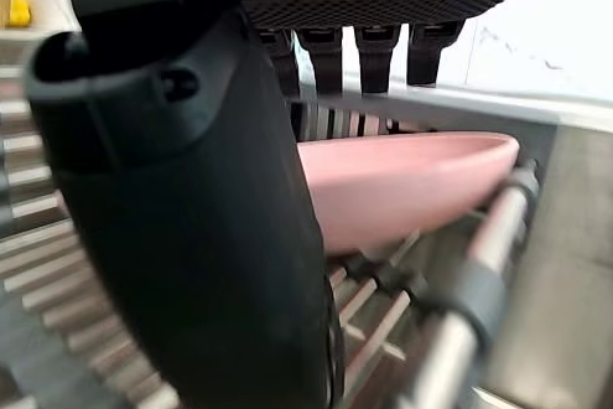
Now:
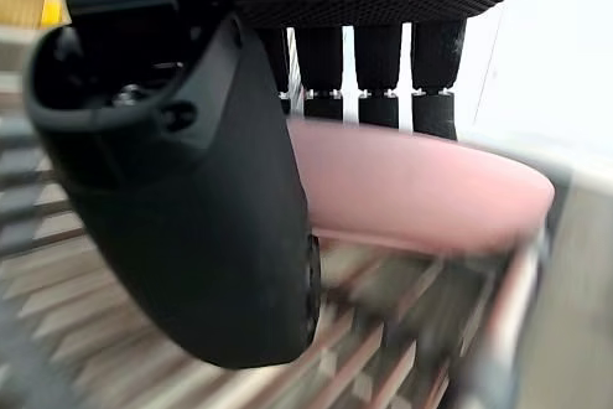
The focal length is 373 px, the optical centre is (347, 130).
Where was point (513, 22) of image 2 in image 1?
out of view
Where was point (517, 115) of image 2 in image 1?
[513, 52]
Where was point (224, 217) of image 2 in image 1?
on the gripper
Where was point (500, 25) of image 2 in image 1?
out of view
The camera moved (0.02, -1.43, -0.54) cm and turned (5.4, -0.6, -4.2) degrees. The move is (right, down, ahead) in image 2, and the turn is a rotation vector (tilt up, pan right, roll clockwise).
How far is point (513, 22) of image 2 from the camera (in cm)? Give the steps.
Same point in image 1: out of view, so can't triangulate
Depth ≈ 36.0 cm
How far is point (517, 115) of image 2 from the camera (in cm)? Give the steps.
Same point in image 1: (513, 52)
Lens distortion: small
Without the rotation = (513, 52) rotated by (-5.4, 0.6, 4.2) degrees = (519, 100)
Disparity in y = 100 - 115 = -15 px
Pixels from centre = 100 - 130 = -30 px
Depth = (focal length × move down - pixels from centre × move ahead) / disparity = (373 × (-1.43) - (-30) × (-0.54)) / (-15) = (-533.39 - 16.2) / (-15) = -549.59 / (-15) = 36.6 cm
